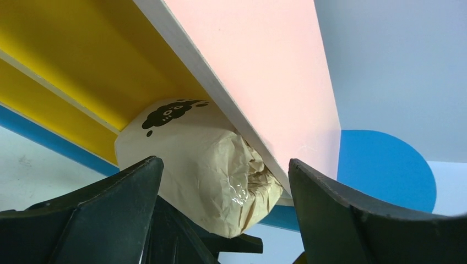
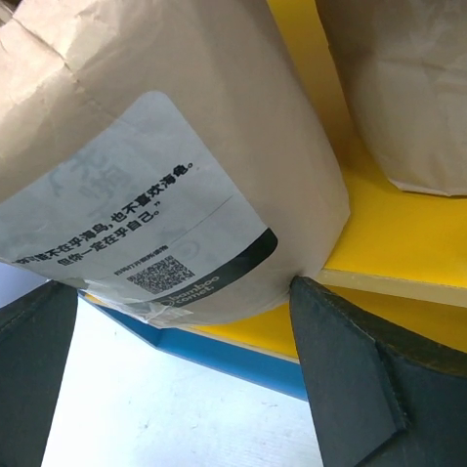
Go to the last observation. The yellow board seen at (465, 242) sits 0.091 m from the gripper's fingertips.
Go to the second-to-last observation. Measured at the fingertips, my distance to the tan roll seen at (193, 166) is 0.021 m.
